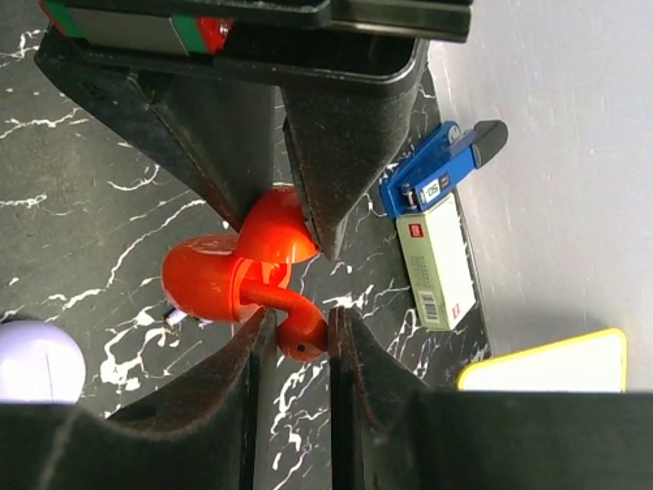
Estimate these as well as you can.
Let me know the depth of the surface at <78, 339>. (Unit: m)
Answer:
0.243 metres
Tell me the distance between the camera and the surface at <424, 308>. (Unit: m)
Answer:
0.468 metres
how far is it the surface at <78, 339> to the surface at <85, 226>
(Unit: m)
Answer:
0.054 metres
Report the depth value at the surface at <85, 226>. (Unit: m)
Answer:
0.245 metres
What's the distance to the surface at <77, 206> from the camera position (m)?
Answer:
0.242 metres
What distance is the surface at <56, 176> from the camera at (m)?
Answer:
0.234 metres
